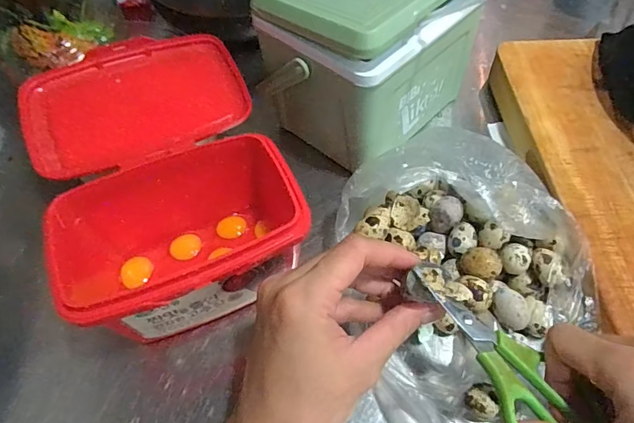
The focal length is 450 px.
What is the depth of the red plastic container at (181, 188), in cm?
36.1
